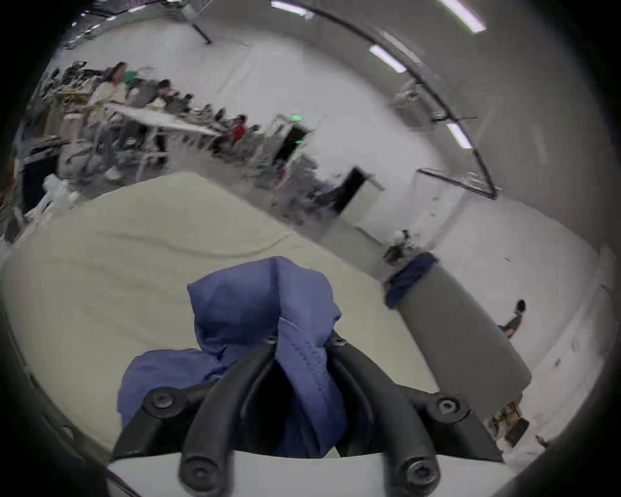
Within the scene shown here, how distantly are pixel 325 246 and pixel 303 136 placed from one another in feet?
15.678

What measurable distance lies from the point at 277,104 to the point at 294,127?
1.199m

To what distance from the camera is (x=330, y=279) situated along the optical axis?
3.932 ft

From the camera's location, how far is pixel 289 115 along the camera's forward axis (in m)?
5.653

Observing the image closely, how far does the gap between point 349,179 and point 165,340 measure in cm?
741.6

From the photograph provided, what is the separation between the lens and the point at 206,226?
0.837m

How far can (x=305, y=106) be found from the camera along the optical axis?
5517 millimetres

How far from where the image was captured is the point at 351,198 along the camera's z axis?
7184mm

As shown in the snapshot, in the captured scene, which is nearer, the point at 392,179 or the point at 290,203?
the point at 290,203

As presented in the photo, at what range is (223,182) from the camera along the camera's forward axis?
326.3cm

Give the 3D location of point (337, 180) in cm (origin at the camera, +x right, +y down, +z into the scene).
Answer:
(105.5, -266.6, 677.7)

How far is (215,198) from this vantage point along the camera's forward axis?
1.195 m

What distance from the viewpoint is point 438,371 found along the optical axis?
78.1 centimetres

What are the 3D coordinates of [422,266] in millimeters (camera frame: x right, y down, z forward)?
(895, 135, 1293)

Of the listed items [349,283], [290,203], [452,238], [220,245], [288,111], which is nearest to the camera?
[220,245]

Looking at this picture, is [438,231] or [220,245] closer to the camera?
[220,245]

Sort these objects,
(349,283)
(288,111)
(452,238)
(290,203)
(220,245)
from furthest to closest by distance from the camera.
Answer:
(452,238)
(288,111)
(290,203)
(349,283)
(220,245)

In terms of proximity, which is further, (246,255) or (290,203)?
(290,203)

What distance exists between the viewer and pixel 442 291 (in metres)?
1.070

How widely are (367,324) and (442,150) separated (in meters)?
8.401

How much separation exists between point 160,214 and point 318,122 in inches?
273.66

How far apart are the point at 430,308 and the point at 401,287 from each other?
1.011 feet

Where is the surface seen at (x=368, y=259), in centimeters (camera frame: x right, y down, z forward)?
(175.7, 29.6, 537.7)
